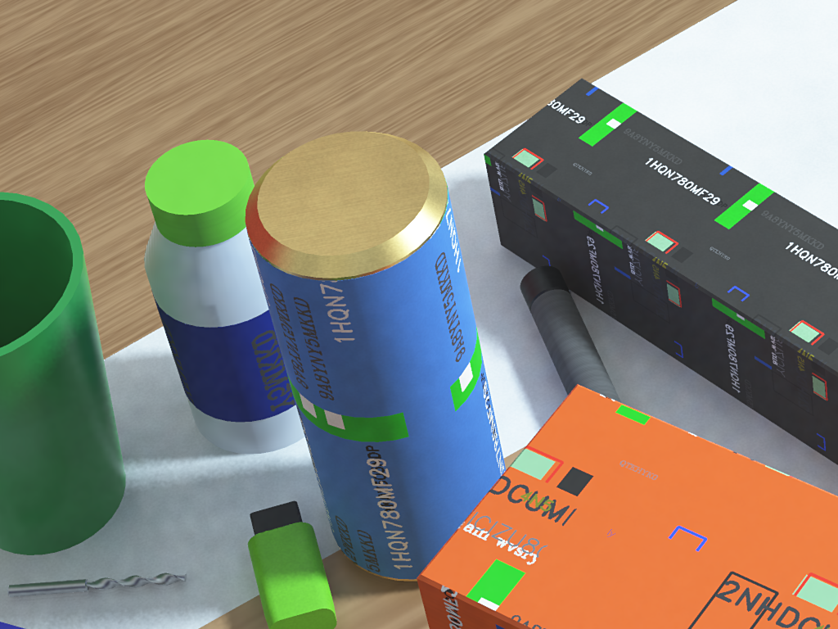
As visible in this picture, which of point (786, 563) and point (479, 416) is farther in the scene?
point (479, 416)

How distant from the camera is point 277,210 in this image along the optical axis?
2.344 ft

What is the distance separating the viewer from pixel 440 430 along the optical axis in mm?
750

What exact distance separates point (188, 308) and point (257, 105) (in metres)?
1.314

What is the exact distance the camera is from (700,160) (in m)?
0.836

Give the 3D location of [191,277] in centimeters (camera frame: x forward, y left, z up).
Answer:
(79.0, 6.5, 1.1)

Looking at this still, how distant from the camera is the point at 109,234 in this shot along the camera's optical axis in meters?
2.028

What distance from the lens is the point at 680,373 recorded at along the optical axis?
83.6cm

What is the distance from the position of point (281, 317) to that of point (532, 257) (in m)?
0.164

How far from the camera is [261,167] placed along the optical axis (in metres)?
2.052

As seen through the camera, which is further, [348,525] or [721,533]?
[348,525]

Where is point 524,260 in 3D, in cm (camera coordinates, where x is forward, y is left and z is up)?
(87.8, -3.3, 1.7)

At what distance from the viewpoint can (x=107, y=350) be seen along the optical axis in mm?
1949

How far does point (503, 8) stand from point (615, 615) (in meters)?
1.593

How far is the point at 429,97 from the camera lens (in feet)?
6.807

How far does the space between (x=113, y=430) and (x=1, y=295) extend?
5.2 cm
